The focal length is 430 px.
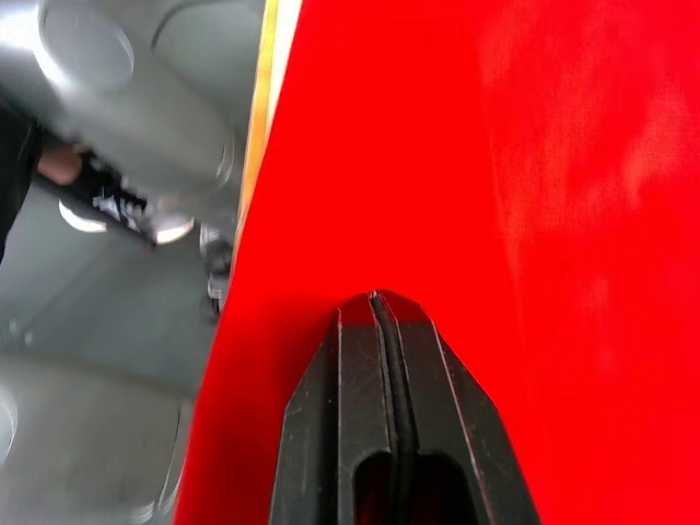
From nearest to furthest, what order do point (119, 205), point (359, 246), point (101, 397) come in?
point (359, 246)
point (101, 397)
point (119, 205)

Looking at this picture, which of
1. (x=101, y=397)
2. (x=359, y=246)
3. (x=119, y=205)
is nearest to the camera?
(x=359, y=246)

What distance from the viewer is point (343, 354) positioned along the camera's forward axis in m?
0.069

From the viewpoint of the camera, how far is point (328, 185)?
103 millimetres

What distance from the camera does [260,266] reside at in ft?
0.308

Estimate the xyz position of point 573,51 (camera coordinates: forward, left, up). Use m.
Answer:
(0.127, -0.067, 0.063)

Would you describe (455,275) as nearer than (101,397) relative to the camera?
Yes

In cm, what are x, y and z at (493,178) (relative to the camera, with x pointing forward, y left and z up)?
(11.5, -3.9, 2.3)

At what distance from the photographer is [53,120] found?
0.264m

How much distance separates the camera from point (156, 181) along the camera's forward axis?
351 mm

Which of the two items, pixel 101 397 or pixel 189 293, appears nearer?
pixel 101 397

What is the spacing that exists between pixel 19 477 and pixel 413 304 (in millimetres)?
224

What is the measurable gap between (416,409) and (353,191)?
0.059 m

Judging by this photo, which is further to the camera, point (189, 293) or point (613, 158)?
point (189, 293)

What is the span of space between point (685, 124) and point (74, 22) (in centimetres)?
31.0

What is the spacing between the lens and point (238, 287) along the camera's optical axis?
92mm

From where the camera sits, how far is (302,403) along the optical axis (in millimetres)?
64

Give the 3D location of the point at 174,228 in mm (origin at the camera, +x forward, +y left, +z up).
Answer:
(893, 365, 73)

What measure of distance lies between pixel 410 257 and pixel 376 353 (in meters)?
0.041

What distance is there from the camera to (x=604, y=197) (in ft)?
0.378

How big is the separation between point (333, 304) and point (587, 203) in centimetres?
7.5

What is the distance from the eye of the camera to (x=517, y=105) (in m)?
0.122
